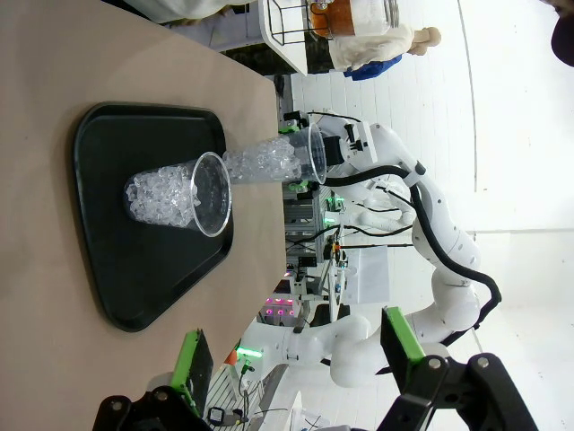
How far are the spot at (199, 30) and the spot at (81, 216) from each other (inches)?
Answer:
86 inches
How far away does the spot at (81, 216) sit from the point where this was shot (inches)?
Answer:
11 inches
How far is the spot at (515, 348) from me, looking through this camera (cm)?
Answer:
259 centimetres
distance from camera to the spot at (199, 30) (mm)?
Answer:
1889 millimetres
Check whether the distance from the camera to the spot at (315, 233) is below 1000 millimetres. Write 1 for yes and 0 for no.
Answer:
0
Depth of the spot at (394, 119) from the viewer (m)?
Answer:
3.41 metres
